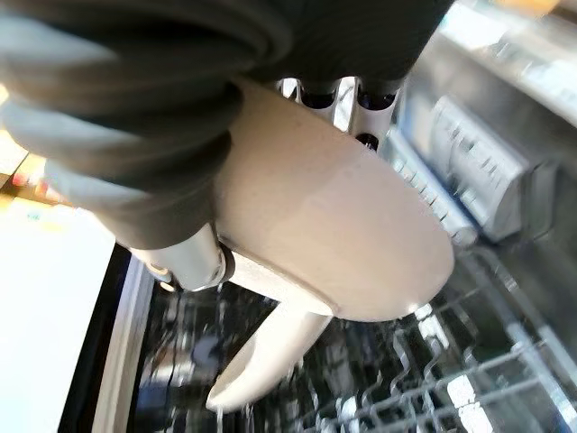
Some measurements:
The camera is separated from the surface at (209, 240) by 3 in.
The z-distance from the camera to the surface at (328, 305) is 4 in.
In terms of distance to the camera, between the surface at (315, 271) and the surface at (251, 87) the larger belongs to the surface at (315, 271).
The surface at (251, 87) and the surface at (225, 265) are 2 in apart.
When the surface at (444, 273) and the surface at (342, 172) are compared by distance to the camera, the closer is the surface at (342, 172).
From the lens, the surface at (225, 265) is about 4 in away.
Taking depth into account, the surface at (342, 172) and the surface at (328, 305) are 2 in apart.
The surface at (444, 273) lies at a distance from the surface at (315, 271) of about 2 in.
